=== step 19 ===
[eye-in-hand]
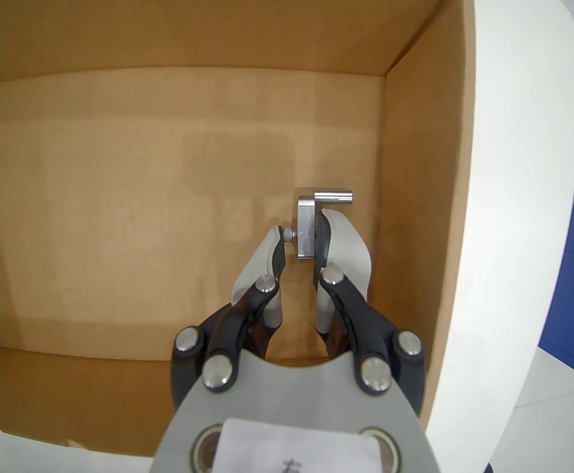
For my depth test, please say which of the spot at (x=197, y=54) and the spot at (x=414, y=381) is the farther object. spot at (x=197, y=54)
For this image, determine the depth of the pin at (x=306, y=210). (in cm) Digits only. 12.3
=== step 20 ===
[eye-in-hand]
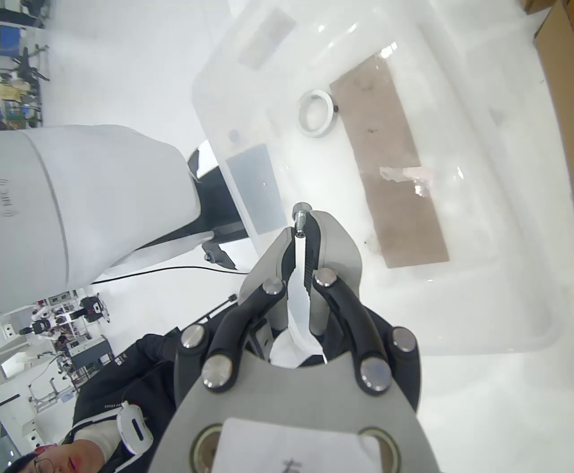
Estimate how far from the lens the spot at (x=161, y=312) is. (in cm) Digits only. 231.6
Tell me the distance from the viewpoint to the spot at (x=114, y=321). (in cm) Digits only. 335.5
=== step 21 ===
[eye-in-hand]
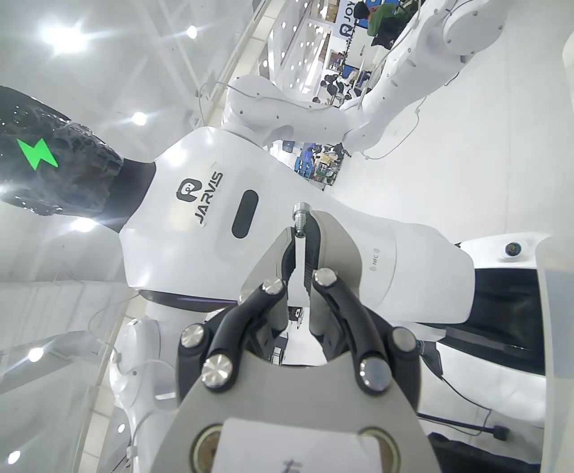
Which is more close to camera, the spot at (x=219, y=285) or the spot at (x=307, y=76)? spot at (x=219, y=285)
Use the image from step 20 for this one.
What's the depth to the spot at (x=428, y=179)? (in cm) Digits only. 20.6
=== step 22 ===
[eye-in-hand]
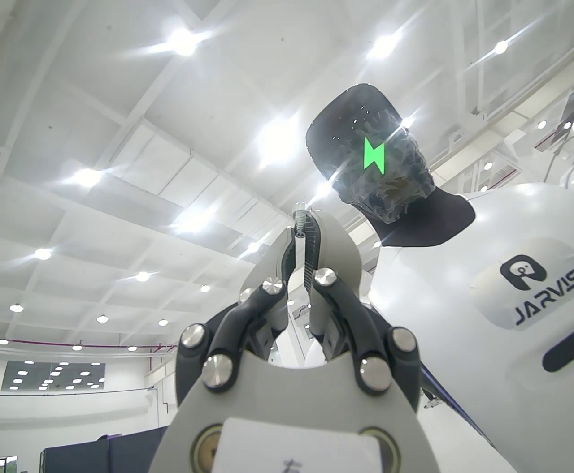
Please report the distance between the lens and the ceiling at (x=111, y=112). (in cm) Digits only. 332.4
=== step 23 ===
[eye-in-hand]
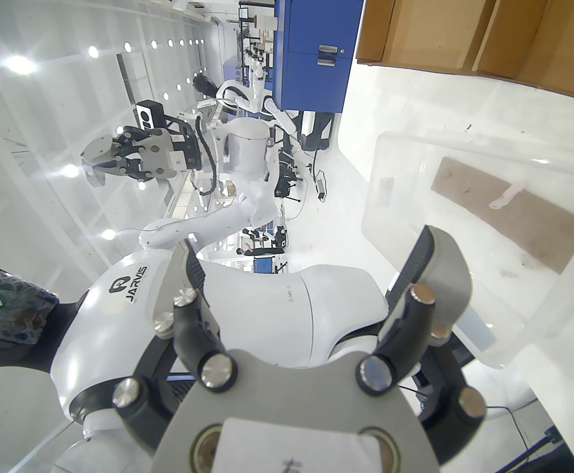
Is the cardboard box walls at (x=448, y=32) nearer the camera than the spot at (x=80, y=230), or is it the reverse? cardboard box walls at (x=448, y=32)
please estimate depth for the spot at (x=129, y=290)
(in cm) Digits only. 33.2
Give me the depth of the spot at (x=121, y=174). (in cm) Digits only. 31.7
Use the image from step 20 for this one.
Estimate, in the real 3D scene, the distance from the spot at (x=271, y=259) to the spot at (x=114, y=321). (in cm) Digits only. 471.4
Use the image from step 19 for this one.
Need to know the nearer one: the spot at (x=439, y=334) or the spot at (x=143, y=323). spot at (x=439, y=334)
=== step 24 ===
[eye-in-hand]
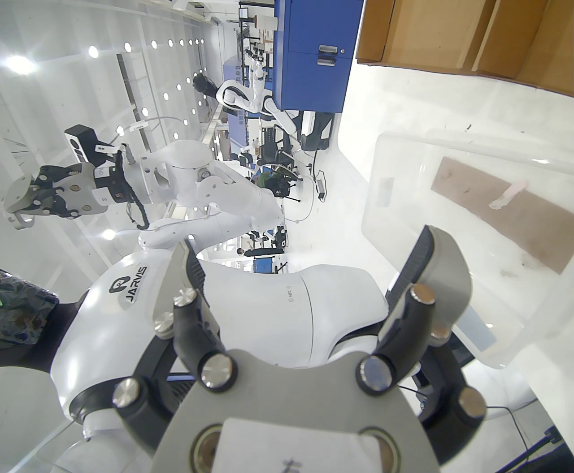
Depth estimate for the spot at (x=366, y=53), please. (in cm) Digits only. 47.0
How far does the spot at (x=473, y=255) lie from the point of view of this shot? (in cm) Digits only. 31.2
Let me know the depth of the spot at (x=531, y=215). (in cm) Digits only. 24.0
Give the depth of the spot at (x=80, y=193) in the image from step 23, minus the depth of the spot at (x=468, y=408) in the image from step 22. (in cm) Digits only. 323.3
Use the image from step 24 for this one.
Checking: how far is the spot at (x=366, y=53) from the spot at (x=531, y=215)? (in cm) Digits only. 45.4
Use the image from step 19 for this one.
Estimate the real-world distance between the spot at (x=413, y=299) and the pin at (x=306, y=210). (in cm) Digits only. 7.4
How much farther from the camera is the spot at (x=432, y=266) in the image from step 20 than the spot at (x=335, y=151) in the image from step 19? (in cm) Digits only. 8.0
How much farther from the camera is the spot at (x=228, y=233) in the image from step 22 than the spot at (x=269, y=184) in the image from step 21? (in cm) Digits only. 519.3
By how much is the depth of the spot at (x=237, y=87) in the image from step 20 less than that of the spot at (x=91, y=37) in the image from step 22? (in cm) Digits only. 240.7
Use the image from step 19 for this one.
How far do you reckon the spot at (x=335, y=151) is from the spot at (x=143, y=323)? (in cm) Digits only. 17.9
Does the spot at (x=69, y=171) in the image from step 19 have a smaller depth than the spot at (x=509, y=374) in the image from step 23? yep
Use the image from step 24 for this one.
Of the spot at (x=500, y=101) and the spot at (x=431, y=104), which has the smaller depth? spot at (x=500, y=101)
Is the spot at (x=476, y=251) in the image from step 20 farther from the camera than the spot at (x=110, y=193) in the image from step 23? nope
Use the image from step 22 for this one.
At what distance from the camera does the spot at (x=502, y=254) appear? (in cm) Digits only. 21.2
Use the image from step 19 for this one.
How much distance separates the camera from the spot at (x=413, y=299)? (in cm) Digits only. 11.4
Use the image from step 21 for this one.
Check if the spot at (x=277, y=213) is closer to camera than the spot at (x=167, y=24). yep
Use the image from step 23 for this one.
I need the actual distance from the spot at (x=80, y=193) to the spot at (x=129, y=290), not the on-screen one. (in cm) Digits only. 471.4
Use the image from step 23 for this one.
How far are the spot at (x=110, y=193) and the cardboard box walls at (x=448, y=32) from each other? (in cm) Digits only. 543.9
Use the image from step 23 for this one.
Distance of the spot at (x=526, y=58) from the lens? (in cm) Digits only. 21.9
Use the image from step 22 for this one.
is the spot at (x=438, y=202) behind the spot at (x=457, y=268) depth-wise yep
